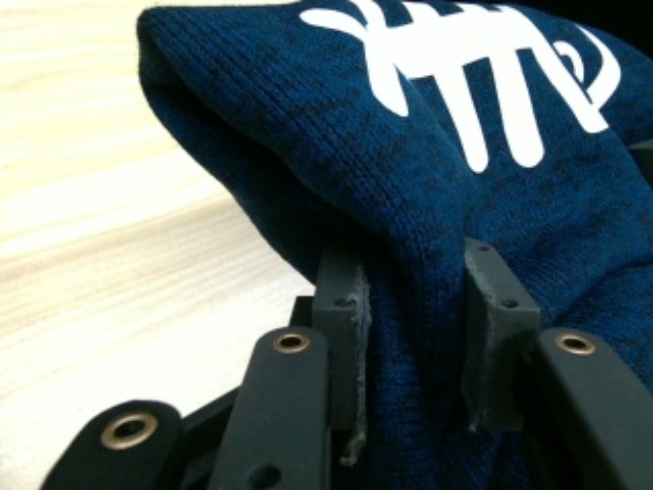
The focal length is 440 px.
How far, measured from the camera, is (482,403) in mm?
78

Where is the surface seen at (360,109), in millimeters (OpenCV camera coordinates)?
(7, -27, 87)

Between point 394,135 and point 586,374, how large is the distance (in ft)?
0.18

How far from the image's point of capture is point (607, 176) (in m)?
0.13

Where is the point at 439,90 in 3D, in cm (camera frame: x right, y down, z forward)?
(3.0, -4.1, 11.6)

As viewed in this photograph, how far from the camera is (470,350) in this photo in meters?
0.08

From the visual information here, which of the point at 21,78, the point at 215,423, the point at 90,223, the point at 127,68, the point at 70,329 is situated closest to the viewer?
the point at 215,423

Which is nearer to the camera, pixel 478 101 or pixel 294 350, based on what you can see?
pixel 294 350

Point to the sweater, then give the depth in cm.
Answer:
(505, 174), 12.1 cm

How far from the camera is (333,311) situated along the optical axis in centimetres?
7.6

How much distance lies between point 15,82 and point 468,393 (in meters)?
0.35

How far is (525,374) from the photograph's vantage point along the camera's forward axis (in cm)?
7.0

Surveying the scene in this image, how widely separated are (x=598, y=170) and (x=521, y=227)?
38 mm

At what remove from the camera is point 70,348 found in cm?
22.1

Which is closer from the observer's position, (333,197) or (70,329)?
(333,197)

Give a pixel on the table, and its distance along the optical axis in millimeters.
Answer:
(58, 205), 266 millimeters

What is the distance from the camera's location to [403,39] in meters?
0.12

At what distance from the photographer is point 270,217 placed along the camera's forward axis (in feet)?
0.36
